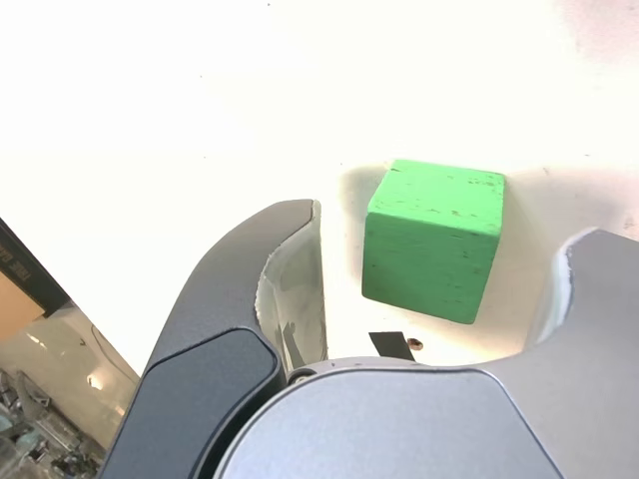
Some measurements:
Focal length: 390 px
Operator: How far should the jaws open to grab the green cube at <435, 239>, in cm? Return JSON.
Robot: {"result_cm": 4.0}
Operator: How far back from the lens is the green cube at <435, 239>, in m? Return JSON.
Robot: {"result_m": 0.119}
